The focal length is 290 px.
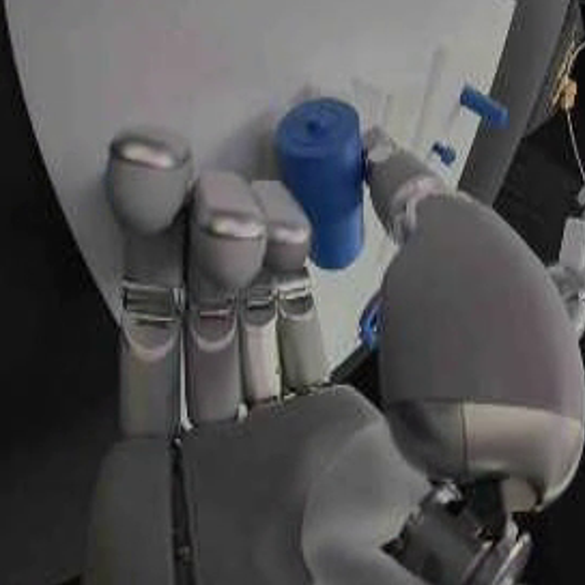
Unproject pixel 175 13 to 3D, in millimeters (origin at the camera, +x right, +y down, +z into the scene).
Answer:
(-43, -73, 75)

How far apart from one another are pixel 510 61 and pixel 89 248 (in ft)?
1.487

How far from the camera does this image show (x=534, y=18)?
9.04 inches

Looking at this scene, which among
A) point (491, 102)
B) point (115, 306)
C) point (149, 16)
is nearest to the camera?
point (149, 16)

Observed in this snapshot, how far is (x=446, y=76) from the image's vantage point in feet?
0.586

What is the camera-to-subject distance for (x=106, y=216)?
0.352 feet

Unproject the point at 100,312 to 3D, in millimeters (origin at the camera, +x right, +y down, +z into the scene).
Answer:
(-99, 12, 132)

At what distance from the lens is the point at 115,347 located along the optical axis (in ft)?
0.518

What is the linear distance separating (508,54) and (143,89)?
0.395 meters

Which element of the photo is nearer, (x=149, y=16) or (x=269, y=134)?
(x=149, y=16)

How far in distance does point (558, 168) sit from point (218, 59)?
2932mm

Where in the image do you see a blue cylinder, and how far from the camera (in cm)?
(327, 181), 11.4 cm

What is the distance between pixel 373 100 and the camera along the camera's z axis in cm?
15.2

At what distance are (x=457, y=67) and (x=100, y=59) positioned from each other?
0.247 m

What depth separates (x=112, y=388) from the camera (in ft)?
0.559

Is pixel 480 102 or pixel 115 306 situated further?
pixel 480 102

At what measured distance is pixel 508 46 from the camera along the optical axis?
0.225 m

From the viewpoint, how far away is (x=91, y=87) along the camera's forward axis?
73 mm
